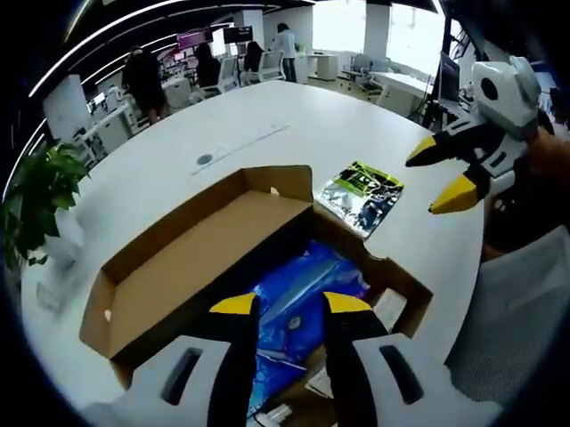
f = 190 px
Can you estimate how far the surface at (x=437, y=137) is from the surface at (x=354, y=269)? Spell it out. seven inches
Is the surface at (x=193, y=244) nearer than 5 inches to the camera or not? no
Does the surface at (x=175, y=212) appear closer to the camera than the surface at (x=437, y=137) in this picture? no
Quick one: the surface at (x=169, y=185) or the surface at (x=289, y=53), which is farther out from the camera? the surface at (x=289, y=53)
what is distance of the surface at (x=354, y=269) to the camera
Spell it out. seven inches
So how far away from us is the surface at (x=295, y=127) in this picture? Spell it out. nineteen inches
